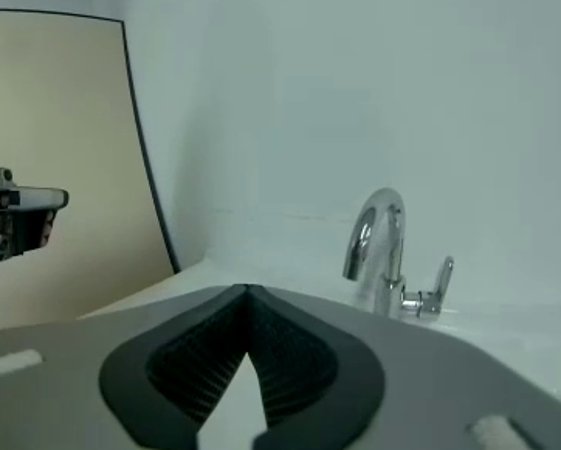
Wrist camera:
### How much greater is the camera distance to the spot at pixel (267, 276) than to the tap near (394, 245) (millimeters)? No need to be exact. Return JSON.
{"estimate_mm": 274}

### The spot at pixel (464, 221) is how far from the tap near (394, 245) (millimeters)? No need to be exact. Return JSON.
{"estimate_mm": 128}

### What's the front-to-back distance from the spot at pixel (464, 221) to the spot at pixel (186, 230), relative to the camera (millimeters)? No need to be exact. Return JSON.
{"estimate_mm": 444}

### Give me the range from the camera to the spot at pixel (413, 224). (Unit: millimeters) No need to be exact. Return JSON.
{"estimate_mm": 377}

### Depth estimate for the spot at pixel (364, 110), please. (Unit: millimeters) No need to be exact. Return JSON.
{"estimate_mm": 358}

### Where along the depth axis is the spot at pixel (140, 34), counting from the camera (millimeters)? No need to be exact. Return JSON.
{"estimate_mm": 631}

